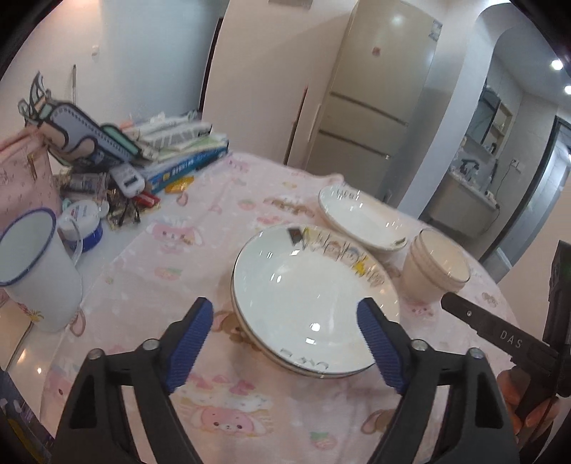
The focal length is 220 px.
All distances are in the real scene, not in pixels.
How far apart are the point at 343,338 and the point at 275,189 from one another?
12.79 inches

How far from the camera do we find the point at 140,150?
0.962ft

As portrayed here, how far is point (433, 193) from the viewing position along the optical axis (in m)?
1.369

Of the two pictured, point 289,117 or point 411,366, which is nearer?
point 411,366

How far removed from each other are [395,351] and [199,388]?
0.565ft

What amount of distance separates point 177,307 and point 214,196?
0.224 meters

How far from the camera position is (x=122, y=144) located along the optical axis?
258 mm

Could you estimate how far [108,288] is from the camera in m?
0.188

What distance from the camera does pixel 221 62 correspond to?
4.038ft

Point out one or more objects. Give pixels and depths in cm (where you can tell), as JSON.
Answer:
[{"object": "small jar", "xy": [82, 225]}, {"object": "fridge", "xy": [375, 107], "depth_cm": 100.3}, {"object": "pink bag", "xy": [21, 171]}, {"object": "blue-rimmed enamel mug", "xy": [36, 271]}]

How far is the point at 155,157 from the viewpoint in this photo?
337 millimetres

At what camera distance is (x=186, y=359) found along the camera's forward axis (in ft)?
0.238

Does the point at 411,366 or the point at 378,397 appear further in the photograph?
the point at 378,397

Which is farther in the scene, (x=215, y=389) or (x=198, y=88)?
(x=198, y=88)

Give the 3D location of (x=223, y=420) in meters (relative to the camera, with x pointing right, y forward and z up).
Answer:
(-0.054, 0.138, -0.157)

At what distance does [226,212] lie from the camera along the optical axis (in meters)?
0.350

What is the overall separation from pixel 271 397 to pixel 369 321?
140 mm

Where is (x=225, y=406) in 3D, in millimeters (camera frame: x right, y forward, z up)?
(-53, 149, -147)
